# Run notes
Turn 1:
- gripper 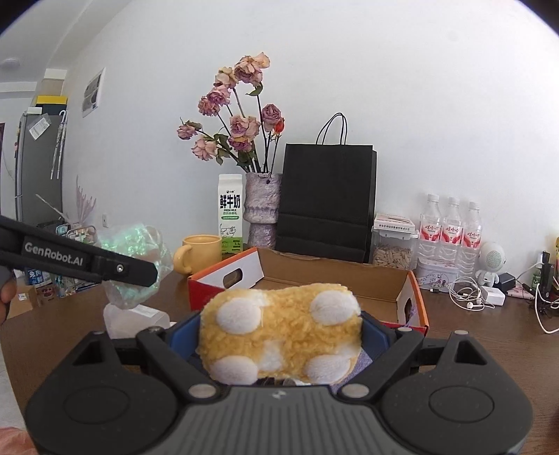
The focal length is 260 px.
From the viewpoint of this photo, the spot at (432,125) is 60.8 centimeters away.
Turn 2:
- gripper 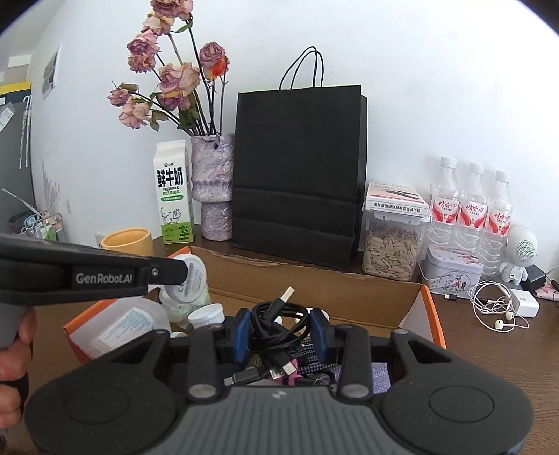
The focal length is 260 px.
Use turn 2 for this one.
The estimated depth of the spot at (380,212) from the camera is 39.0 centimeters.
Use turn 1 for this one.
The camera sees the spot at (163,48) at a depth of 108.7 centimeters.
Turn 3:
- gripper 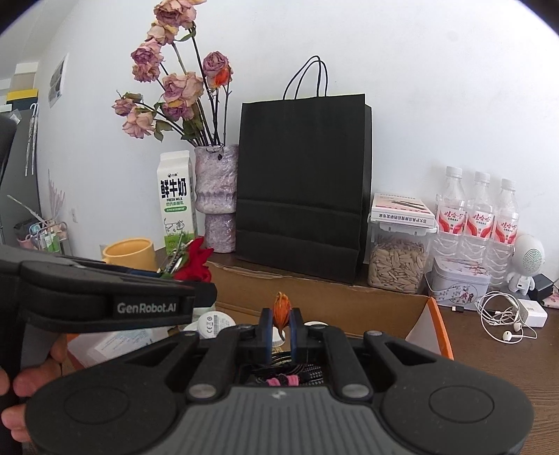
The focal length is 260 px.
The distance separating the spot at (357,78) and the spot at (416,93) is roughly 12.6 centimeters.
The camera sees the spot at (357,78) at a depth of 46.7 centimeters.
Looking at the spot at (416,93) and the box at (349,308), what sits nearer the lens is the box at (349,308).
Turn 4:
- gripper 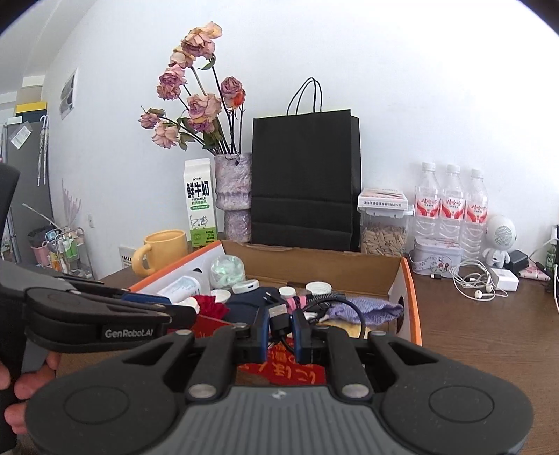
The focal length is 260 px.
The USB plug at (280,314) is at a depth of 12.0 centimeters.
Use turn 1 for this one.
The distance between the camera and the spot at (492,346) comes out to 28.7 centimeters.
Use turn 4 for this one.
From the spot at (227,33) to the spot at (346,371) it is 96.2 centimeters.
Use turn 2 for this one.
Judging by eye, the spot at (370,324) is 30.7 centimeters from the camera.
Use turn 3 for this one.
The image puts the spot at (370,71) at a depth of 45.1 centimeters.
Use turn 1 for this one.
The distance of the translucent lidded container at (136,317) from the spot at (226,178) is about 55.3 centimeters.
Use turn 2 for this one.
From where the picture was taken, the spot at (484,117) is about 36.9 centimeters away.
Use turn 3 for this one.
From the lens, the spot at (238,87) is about 58.7 centimeters away.
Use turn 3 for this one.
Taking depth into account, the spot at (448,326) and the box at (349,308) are 17.3 centimeters apart.
